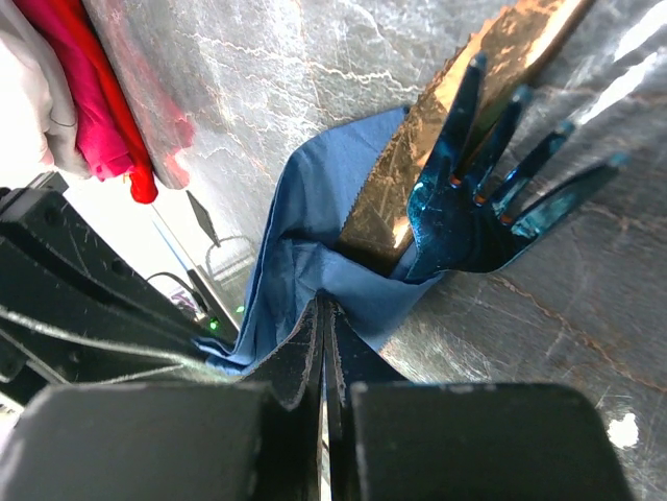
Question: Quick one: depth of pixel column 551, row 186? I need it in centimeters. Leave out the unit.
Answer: 6.5

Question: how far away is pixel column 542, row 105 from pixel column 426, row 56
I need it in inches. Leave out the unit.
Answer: 0.9

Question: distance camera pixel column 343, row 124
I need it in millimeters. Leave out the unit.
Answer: 103

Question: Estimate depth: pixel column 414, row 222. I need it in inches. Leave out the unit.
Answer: 3.4

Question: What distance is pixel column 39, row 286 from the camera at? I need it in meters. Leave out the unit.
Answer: 0.149

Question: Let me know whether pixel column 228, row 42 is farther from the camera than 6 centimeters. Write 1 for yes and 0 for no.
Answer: 1

